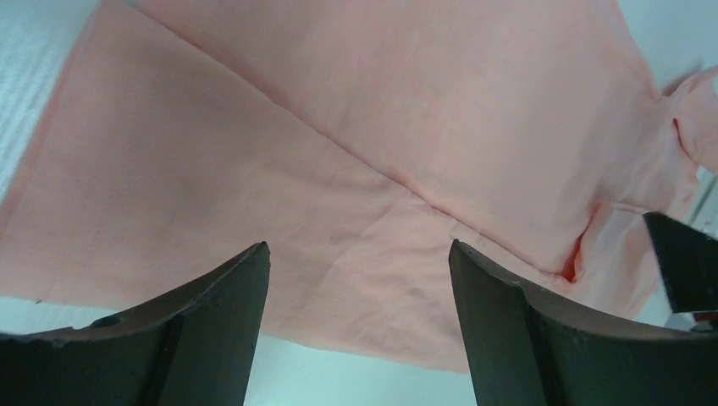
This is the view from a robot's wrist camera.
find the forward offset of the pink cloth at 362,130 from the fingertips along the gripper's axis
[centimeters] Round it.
8
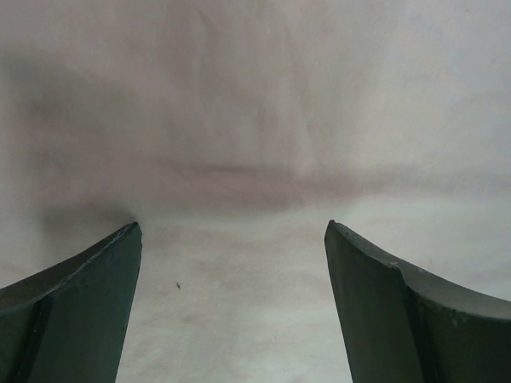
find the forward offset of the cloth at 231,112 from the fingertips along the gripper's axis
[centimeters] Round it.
4
